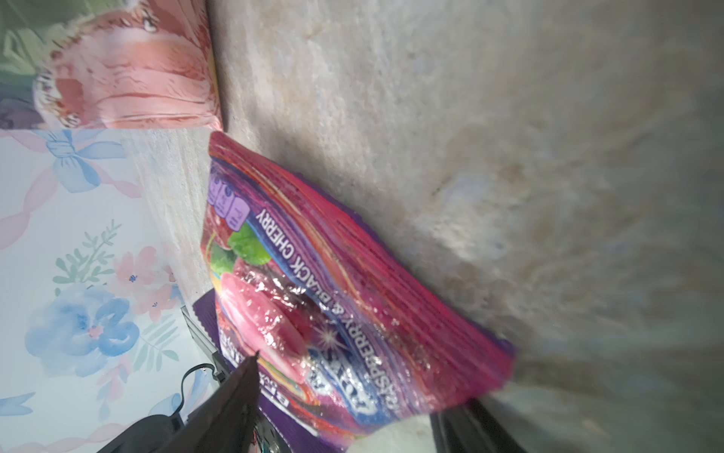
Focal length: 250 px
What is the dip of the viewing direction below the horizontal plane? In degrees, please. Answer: 45°
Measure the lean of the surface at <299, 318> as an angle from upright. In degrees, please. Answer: 68°
